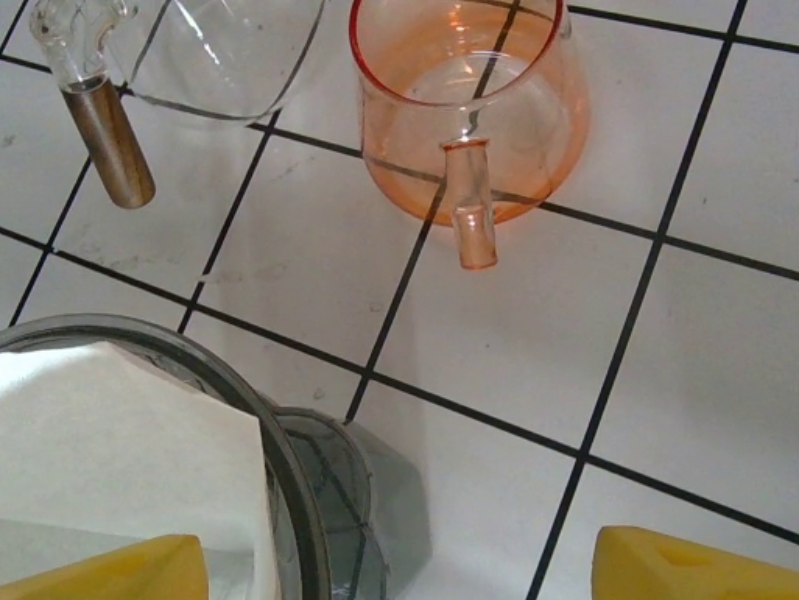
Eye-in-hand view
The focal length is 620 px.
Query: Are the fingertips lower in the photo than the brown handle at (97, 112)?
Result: yes
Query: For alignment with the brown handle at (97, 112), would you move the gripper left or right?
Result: left
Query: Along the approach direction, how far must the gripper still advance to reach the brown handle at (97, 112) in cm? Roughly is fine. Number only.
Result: 20
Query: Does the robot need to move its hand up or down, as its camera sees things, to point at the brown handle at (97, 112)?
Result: up
